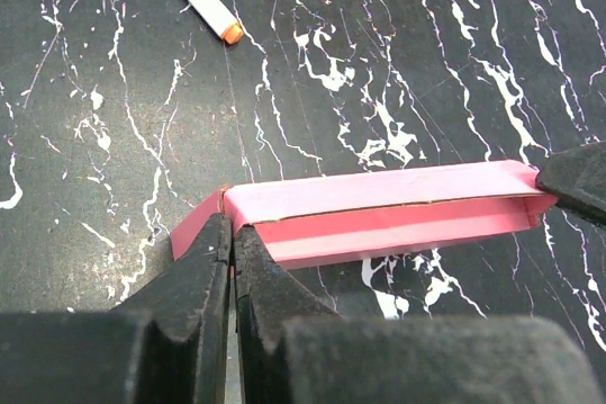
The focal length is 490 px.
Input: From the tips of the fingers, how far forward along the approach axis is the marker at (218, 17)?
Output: 14.9 centimeters
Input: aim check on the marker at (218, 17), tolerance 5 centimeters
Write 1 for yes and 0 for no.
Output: 1
